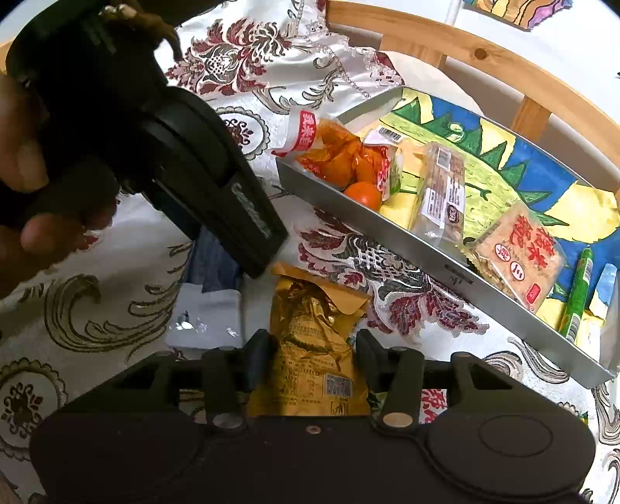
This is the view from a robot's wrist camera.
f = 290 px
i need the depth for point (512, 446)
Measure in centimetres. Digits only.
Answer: 3.9
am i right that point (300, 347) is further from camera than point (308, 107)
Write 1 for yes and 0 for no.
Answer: 0
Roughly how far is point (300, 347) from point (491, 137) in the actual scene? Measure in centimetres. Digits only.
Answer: 35.2
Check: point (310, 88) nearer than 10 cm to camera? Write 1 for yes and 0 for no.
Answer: 0
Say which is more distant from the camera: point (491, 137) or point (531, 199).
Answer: point (491, 137)
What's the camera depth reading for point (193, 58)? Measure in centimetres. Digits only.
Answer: 30.2
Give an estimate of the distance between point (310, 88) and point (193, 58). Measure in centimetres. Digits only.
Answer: 18.0
